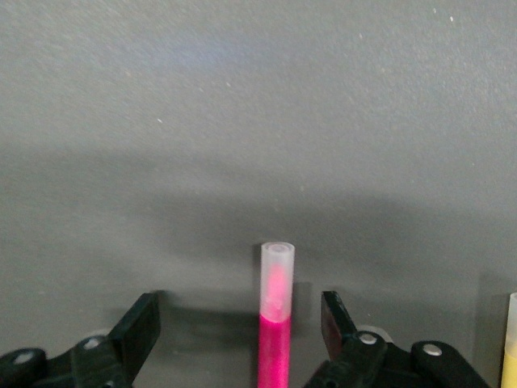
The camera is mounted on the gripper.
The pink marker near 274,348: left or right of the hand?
right

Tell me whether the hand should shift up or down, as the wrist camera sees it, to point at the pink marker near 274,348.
down

